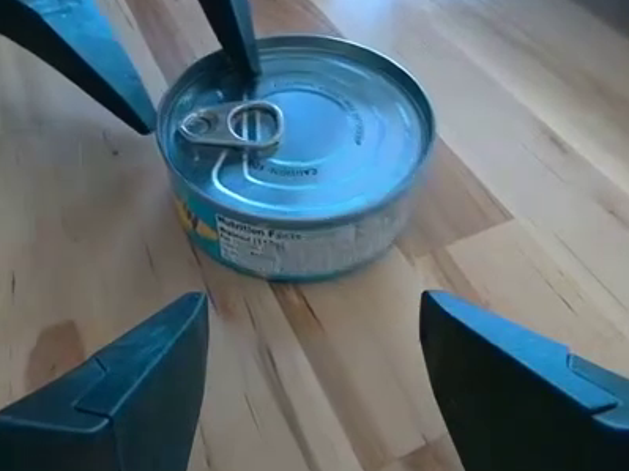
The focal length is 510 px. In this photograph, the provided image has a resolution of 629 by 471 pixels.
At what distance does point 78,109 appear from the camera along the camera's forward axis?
0.671 feet

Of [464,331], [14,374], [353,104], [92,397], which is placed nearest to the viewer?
[92,397]

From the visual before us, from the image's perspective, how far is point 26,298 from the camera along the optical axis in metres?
0.15

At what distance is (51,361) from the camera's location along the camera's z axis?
14.0cm

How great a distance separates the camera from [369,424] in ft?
0.45

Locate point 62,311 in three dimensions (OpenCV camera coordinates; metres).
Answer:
(-0.076, 0.023, 0.149)

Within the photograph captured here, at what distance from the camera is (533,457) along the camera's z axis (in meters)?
0.07

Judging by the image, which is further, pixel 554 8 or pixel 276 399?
pixel 554 8

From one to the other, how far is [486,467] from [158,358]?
0.05 metres

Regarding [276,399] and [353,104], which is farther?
[353,104]

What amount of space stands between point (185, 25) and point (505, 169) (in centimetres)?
16.3

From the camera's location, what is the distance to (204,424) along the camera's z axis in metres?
0.13

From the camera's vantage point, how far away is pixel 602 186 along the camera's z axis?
0.19 m

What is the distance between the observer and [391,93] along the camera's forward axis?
0.555 feet

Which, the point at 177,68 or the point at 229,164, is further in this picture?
the point at 177,68

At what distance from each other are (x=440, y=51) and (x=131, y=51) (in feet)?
0.47

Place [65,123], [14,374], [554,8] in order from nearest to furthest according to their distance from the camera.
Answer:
[14,374]
[65,123]
[554,8]

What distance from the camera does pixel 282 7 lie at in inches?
10.21

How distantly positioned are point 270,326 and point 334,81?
85 mm

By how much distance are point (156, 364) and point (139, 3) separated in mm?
241

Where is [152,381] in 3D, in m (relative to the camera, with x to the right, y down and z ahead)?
(-0.022, 0.020, 0.068)

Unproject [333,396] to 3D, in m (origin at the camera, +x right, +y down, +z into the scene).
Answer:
(0.005, 0.043, 0.141)

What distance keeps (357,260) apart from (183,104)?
0.07 m
